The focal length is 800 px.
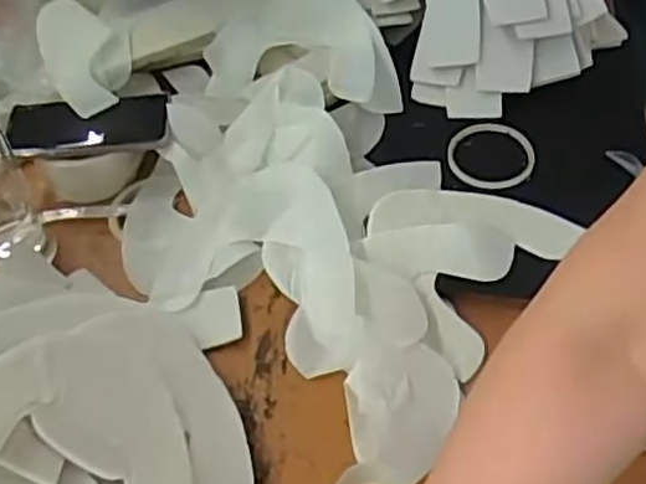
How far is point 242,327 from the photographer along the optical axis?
70.4 centimetres

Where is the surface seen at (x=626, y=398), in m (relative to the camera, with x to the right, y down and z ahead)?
(0.144, 0.075, 0.381)

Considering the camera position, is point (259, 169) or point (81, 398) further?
point (259, 169)

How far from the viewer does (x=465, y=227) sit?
0.715 metres

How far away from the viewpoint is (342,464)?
641mm

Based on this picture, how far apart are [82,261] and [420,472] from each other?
369 millimetres

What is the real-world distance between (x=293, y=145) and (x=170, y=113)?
123 millimetres

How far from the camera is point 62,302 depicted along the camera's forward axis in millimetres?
629

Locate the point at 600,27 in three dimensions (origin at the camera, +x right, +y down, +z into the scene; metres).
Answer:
(0.283, -0.219, 0.819)

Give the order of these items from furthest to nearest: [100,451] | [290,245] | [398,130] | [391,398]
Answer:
[398,130] > [290,245] > [391,398] > [100,451]

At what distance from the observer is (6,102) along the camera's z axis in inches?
33.02

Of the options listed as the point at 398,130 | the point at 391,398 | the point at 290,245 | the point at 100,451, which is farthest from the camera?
the point at 398,130

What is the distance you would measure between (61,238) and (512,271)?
0.423 meters

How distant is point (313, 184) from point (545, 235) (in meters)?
0.216

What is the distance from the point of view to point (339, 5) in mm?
882

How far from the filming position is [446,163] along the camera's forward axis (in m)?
0.776

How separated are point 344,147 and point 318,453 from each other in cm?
29.8

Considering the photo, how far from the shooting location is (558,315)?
14.89 inches

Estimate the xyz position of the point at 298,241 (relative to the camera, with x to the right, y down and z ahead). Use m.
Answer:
(-0.022, -0.001, 0.724)

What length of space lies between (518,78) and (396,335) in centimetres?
31.0

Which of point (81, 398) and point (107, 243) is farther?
point (107, 243)

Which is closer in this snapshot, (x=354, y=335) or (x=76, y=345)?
(x=76, y=345)

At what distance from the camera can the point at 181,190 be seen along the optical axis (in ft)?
2.607
